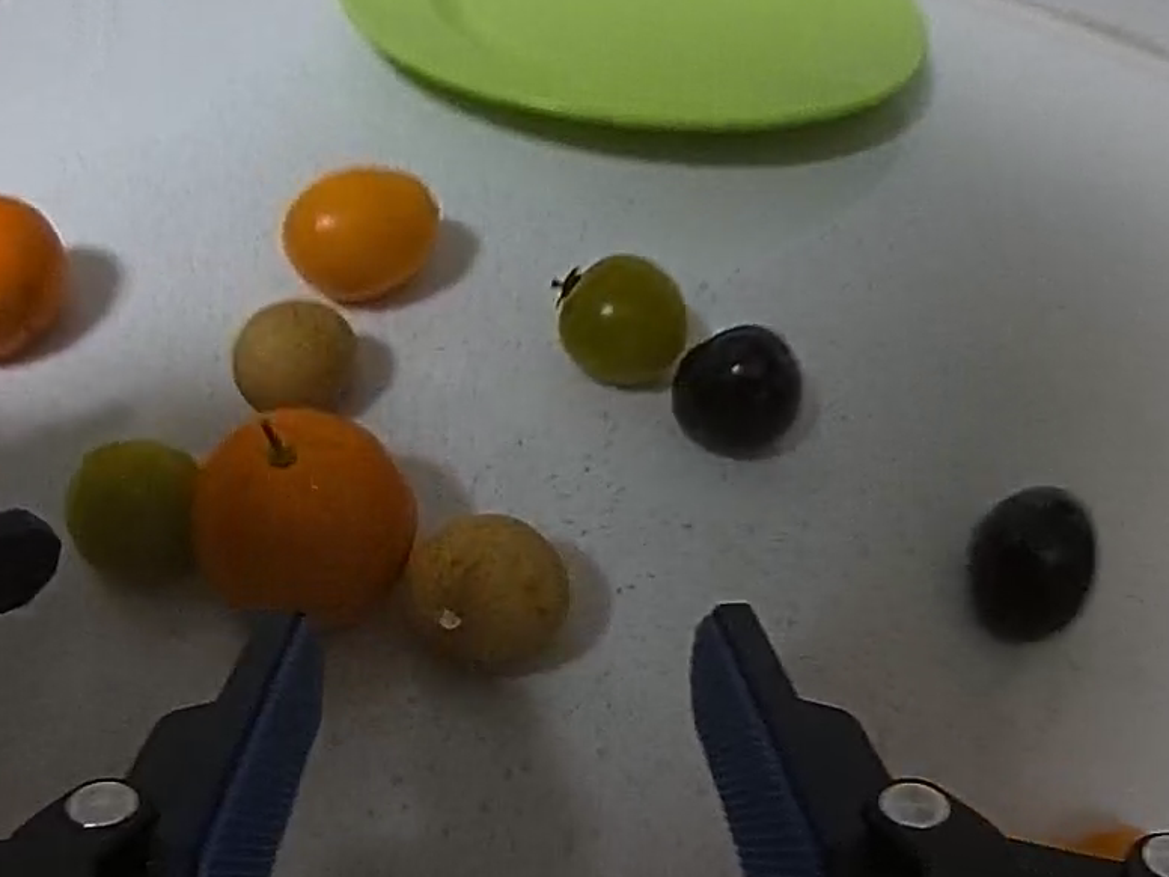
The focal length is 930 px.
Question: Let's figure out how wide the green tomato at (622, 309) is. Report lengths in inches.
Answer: Just about 1.1 in.

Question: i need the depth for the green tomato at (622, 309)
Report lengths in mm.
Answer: 196 mm, roughly.

